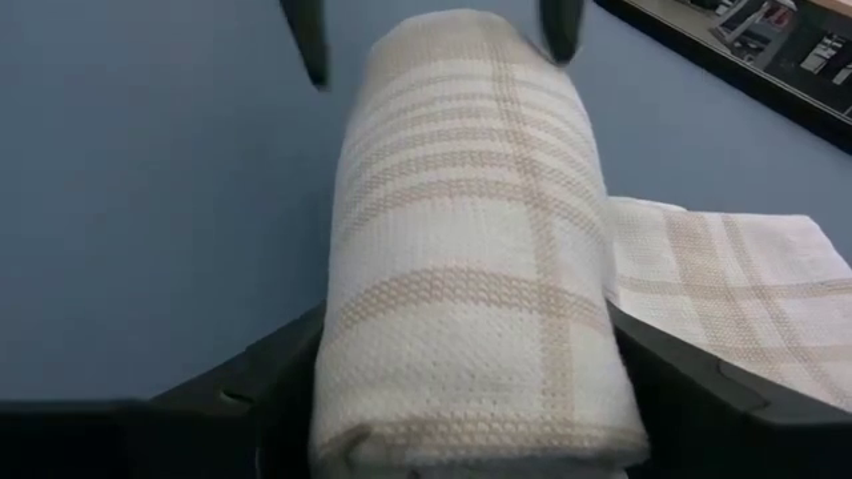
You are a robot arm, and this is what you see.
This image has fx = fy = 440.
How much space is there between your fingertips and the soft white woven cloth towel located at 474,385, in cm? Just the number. 4.5
